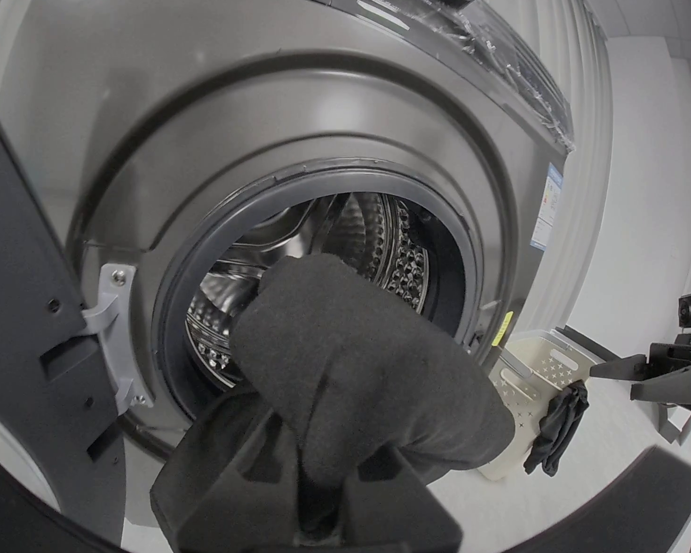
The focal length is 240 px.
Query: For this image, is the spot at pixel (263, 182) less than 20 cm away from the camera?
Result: yes
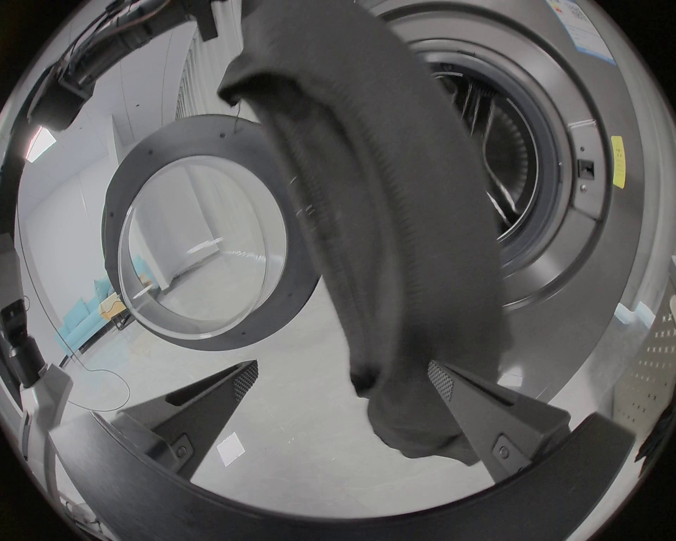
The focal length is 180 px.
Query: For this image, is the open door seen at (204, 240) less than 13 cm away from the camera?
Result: no
